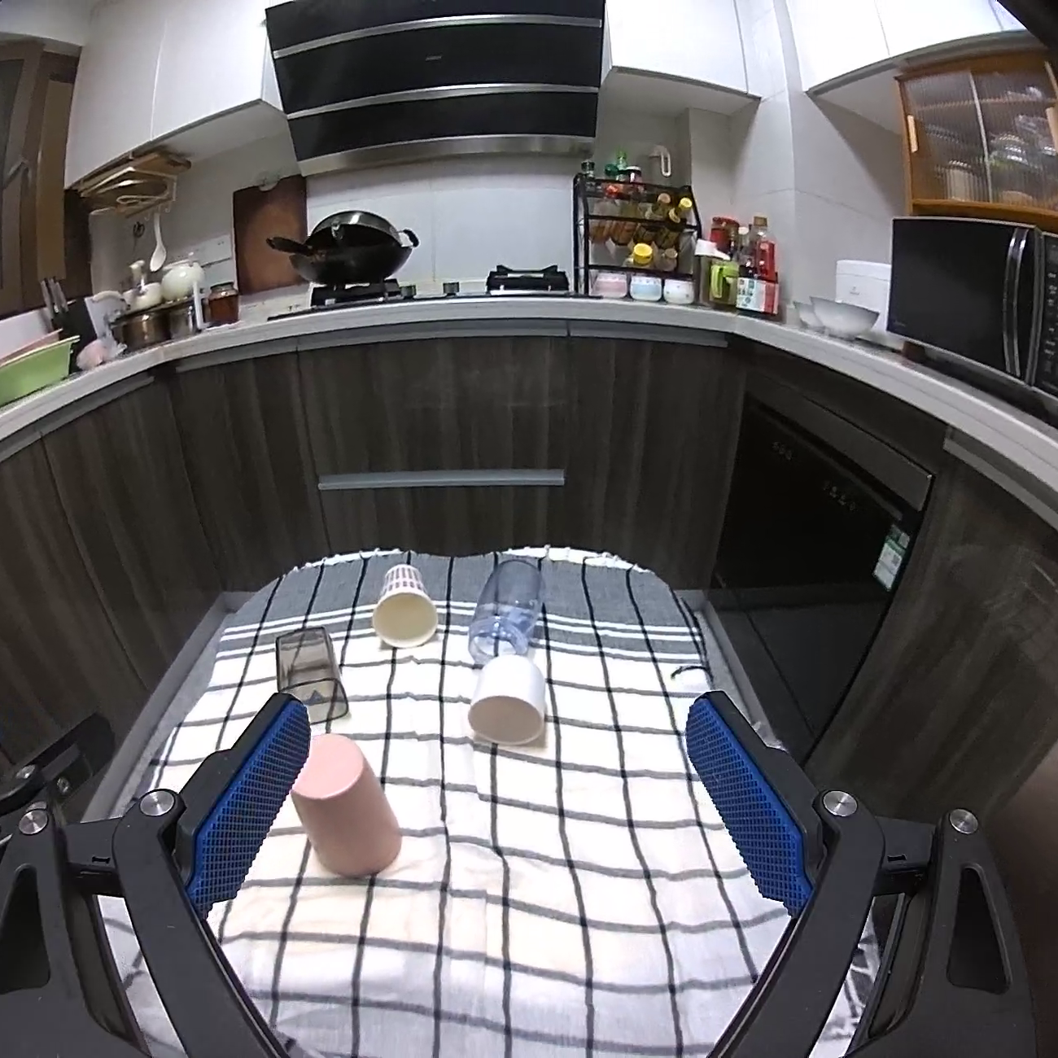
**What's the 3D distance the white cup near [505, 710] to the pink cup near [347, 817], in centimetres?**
Approx. 17.4 centimetres.

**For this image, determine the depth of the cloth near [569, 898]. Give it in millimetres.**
Approx. 310 millimetres.

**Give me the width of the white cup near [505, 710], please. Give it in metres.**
Approx. 0.064 metres.

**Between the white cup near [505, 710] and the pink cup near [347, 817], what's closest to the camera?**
The pink cup.

